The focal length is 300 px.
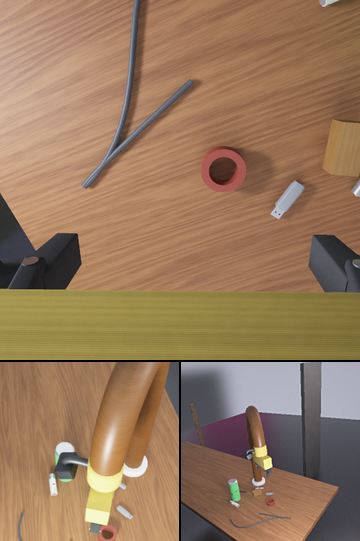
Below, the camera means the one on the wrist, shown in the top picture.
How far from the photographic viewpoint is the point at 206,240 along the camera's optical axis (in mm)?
374

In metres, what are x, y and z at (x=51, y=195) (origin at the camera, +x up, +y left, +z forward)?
(-0.019, 0.158, 0.373)

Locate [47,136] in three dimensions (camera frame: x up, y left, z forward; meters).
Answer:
(0.050, 0.152, 0.350)

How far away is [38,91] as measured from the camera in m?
0.335

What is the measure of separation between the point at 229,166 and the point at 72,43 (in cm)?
21.3

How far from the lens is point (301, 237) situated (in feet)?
1.186

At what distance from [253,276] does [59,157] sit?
0.282 meters

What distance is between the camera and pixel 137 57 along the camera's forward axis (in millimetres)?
315

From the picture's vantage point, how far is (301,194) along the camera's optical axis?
13.58 inches

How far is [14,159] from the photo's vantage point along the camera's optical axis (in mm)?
362

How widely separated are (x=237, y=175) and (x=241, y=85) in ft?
0.314

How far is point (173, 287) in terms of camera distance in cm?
39.9

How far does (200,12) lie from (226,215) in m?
0.221

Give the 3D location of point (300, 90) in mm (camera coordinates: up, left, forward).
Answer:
(93, -127, 311)

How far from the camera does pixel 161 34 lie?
1.005ft

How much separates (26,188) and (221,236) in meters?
0.247

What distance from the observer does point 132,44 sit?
30.5 centimetres
